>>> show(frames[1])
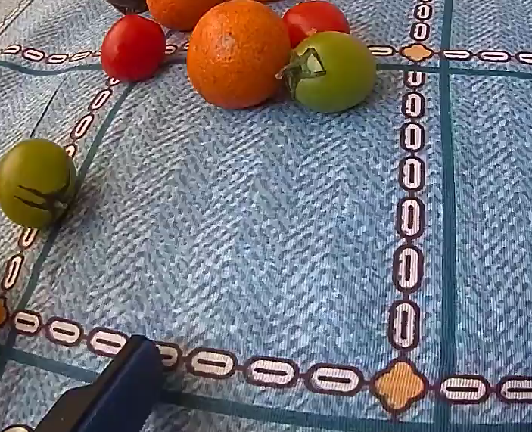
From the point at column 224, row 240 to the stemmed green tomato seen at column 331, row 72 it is 0.06 meters.
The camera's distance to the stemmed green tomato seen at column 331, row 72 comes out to 0.14 meters.
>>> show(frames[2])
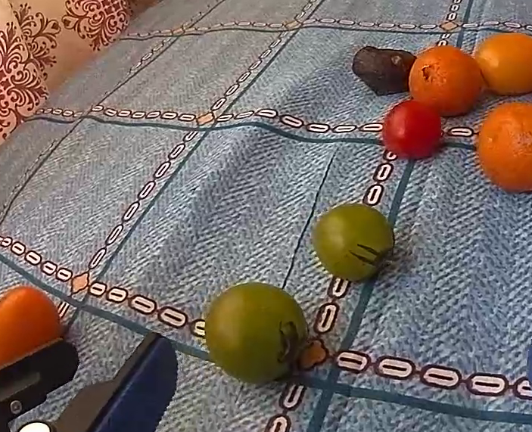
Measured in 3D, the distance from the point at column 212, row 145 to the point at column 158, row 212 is 0.05 meters.
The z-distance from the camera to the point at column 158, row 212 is 0.23 meters.
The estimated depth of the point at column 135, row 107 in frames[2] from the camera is 0.33 meters.
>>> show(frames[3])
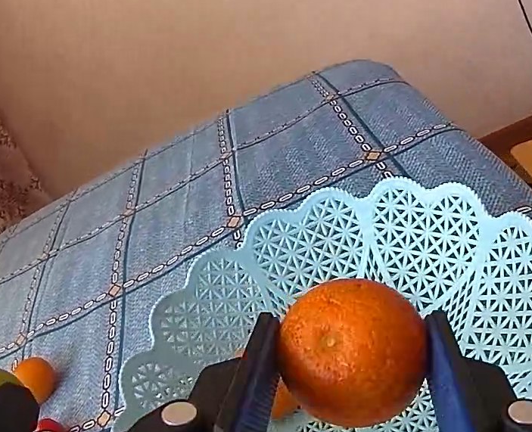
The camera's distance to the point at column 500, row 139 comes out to 1.36 meters.
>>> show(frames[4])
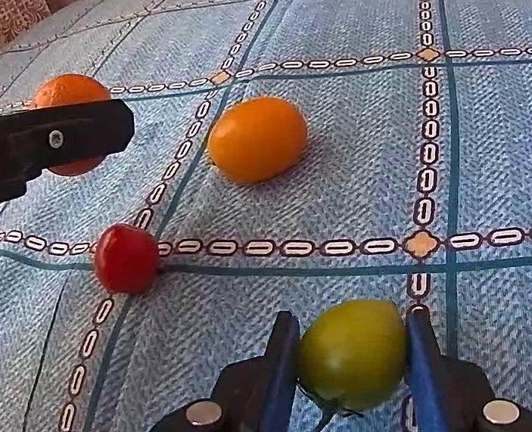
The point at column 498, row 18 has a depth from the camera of 0.24 meters.
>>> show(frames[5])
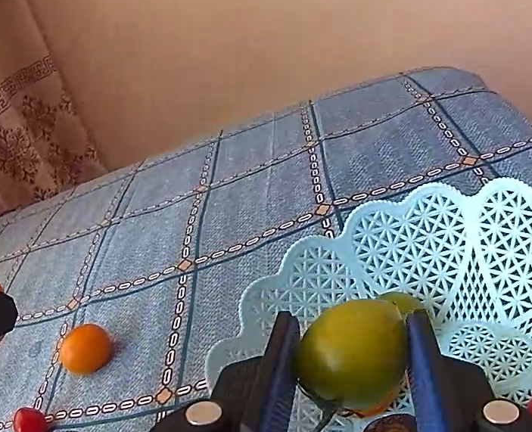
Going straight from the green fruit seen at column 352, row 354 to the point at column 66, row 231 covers 0.51 meters.
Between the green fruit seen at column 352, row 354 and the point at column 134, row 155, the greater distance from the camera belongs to the point at column 134, row 155.
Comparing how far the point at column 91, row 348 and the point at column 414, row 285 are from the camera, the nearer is the point at column 414, row 285.
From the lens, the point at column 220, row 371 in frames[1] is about 0.11 meters away.
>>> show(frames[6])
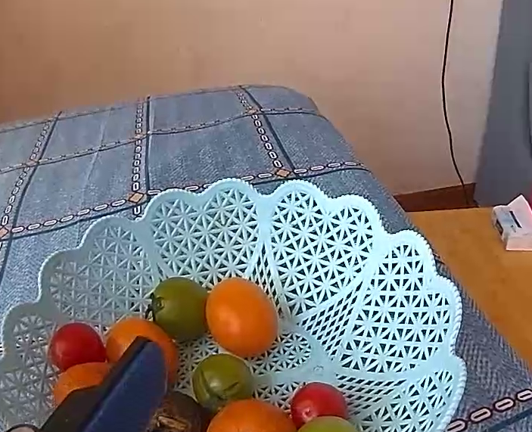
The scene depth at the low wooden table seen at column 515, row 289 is 0.86 meters.
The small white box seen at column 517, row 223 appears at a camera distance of 0.97 meters.
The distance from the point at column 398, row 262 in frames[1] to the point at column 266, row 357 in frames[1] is 0.04 meters.
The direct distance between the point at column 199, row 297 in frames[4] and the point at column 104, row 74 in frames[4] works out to 0.22 meters.
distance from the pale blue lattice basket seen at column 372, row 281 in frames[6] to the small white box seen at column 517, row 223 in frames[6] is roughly 0.91 meters
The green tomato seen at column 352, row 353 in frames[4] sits 0.11 meters from the camera.
